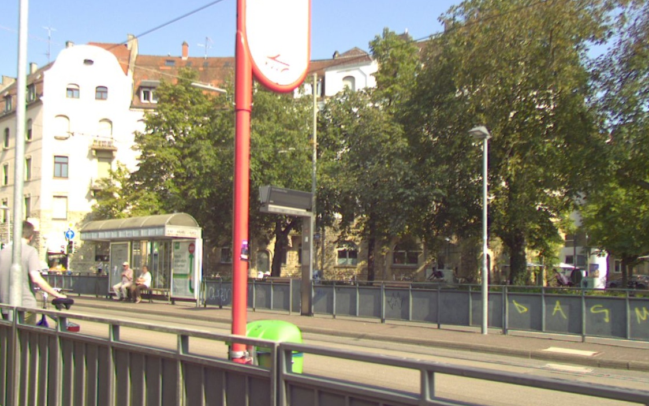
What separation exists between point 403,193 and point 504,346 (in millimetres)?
12966

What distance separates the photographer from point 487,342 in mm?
10476

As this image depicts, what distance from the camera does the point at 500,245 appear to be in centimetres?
4505

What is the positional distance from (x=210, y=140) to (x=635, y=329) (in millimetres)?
26921

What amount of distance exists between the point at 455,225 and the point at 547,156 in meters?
5.89

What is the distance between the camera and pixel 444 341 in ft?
34.9

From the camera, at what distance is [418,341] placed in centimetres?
1079

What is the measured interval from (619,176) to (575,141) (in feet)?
5.92

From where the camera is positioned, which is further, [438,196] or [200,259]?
[438,196]

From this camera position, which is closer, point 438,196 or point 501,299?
point 501,299

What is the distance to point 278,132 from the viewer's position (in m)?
28.1

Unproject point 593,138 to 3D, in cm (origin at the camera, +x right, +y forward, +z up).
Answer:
(846, 1947, 195)

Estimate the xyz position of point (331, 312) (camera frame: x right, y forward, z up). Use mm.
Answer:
(156, 14416, -2672)

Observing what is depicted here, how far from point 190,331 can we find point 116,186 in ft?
131

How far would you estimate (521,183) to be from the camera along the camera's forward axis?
21.7m

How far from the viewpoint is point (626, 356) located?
9.12m

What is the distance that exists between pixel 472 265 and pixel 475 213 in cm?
2089

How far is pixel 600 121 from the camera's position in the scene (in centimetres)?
2044

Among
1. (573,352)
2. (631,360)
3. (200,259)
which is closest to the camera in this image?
(631,360)

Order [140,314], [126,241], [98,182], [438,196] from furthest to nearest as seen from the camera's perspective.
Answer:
[98,182] > [438,196] > [126,241] > [140,314]

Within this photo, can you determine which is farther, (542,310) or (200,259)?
(200,259)

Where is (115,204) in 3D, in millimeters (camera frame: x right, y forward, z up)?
(-16337, 43733, -81)

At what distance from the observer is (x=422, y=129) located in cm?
2341
